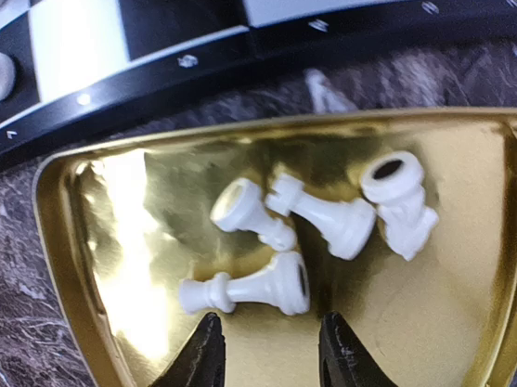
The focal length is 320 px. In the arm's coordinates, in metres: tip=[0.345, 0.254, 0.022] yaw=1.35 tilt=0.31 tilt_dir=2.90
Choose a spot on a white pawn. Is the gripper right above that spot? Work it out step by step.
White pawn: pixel (280, 285)
Where the gripper would land: (272, 316)
Gap right in the image ≈ 0.002 m
Gap up in the image ≈ 0.019 m
Image right, in the arm's axes = (cos(yaw), sin(yaw)) = (cos(1.35), sin(1.35)) = (0.219, 0.976)
Image up, in the arm's axes = (-sin(yaw), cos(yaw)) = (-0.976, 0.219)
Move = gap right * image right + gap up * image up = 0.002 * (0.219, 0.976) + 0.019 * (-0.976, 0.219) = (-0.018, 0.006) m
Target = tip + move = (0.345, 0.254) + (-0.018, 0.006) = (0.327, 0.260) m
Distance to move = sqrt((-0.018)^2 + 0.006^2) = 0.019 m
Lined up (within 0.02 m)? 0.019 < 0.02, so yes
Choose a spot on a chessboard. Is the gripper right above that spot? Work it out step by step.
Chessboard: pixel (117, 32)
Where the gripper would land: (272, 316)
Gap right in the image ≈ -0.041 m
Gap up in the image ≈ 0.089 m
Image right, in the arm's axes = (cos(yaw), sin(yaw)) = (cos(1.35), sin(1.35)) = (0.219, 0.976)
Image up, in the arm's axes = (-sin(yaw), cos(yaw)) = (-0.976, 0.219)
Move = gap right * image right + gap up * image up = -0.041 * (0.219, 0.976) + 0.089 * (-0.976, 0.219) = (-0.096, -0.021) m
Target = tip + move = (0.345, 0.254) + (-0.096, -0.021) = (0.249, 0.233) m
Distance to move = sqrt((-0.096)^2 + (-0.021)^2) = 0.098 m
Lined up (within 0.02 m)? 0.098 >= 0.02, so no
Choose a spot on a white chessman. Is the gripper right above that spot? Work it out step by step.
White chessman: pixel (392, 181)
Where the gripper would land: (272, 316)
Gap right in the image ≈ 0.031 m
Gap up in the image ≈ 0.049 m
Image right, in the arm's axes = (cos(yaw), sin(yaw)) = (cos(1.35), sin(1.35)) = (0.219, 0.976)
Image up, in the arm's axes = (-sin(yaw), cos(yaw)) = (-0.976, 0.219)
Move = gap right * image right + gap up * image up = 0.031 * (0.219, 0.976) + 0.049 * (-0.976, 0.219) = (-0.041, 0.041) m
Target = tip + move = (0.345, 0.254) + (-0.041, 0.041) = (0.304, 0.295) m
Distance to move = sqrt((-0.041)^2 + 0.041^2) = 0.058 m
Lined up (within 0.02 m)? 0.058 >= 0.02, so no
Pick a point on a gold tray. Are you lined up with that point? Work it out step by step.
Gold tray: pixel (441, 318)
Where the gripper would land: (272, 316)
Gap right in the image ≈ 0.064 m
Gap up in the image ≈ -0.007 m
Image right, in the arm's axes = (cos(yaw), sin(yaw)) = (cos(1.35), sin(1.35)) = (0.219, 0.976)
Image up, in the arm's axes = (-sin(yaw), cos(yaw)) = (-0.976, 0.219)
Move = gap right * image right + gap up * image up = 0.064 * (0.219, 0.976) + (-0.007) * (-0.976, 0.219) = (0.021, 0.061) m
Target = tip + move = (0.345, 0.254) + (0.021, 0.061) = (0.366, 0.315) m
Distance to move = sqrt(0.021^2 + 0.061^2) = 0.065 m
Lined up (within 0.02 m)? 0.065 >= 0.02, so no
